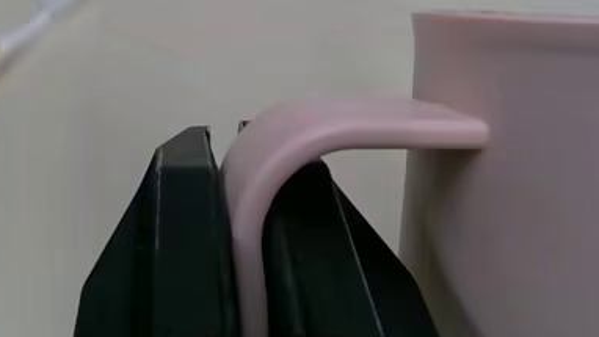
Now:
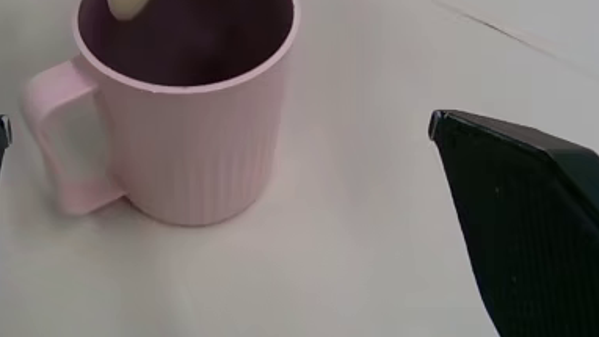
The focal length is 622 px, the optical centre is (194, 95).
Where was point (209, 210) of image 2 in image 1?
out of view
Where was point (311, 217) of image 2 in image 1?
out of view
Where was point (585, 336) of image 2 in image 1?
on the gripper
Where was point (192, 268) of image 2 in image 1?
out of view
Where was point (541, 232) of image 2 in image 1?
on the gripper
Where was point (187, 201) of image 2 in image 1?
out of view
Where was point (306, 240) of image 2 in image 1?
out of view
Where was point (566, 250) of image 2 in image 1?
on the gripper
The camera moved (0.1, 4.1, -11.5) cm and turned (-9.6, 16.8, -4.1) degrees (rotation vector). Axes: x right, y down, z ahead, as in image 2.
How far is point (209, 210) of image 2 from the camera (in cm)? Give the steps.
Match in image 1: out of view, so can't triangulate
Depth: about 26.5 cm
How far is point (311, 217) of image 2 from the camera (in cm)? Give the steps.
Match in image 1: out of view, so can't triangulate
Depth: about 27.8 cm
